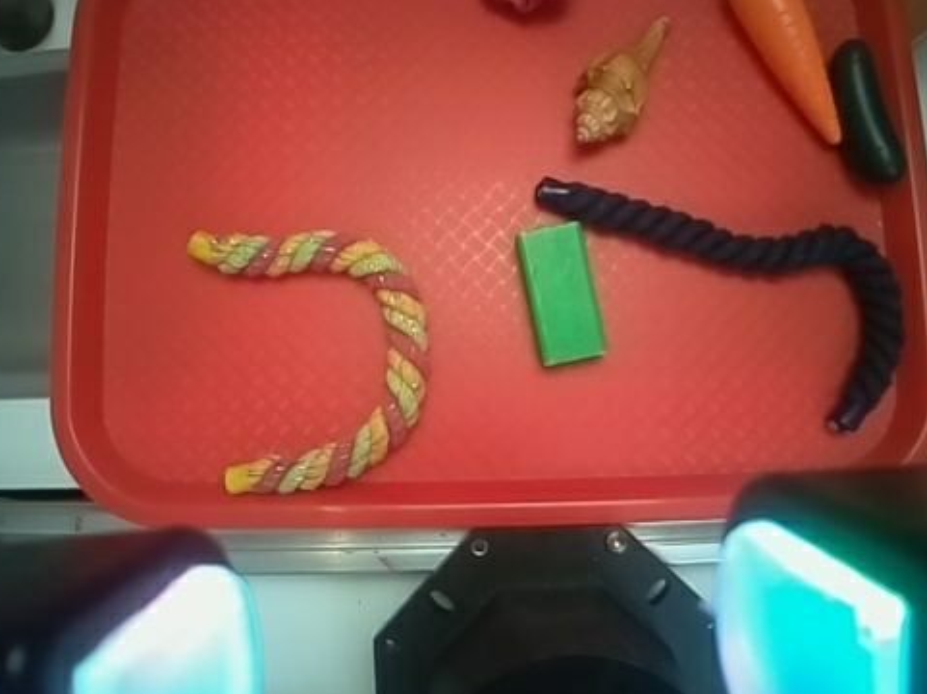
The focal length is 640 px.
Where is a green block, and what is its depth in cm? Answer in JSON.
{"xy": [563, 295], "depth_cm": 28.5}
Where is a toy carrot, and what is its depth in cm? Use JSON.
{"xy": [777, 29], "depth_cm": 28.7}
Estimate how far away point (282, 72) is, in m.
0.304
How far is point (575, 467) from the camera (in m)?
0.288
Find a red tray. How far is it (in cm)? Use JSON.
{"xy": [278, 105], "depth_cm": 30.2}
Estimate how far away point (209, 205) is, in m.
0.298
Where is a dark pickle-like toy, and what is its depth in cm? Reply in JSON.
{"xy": [868, 108], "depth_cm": 28.2}
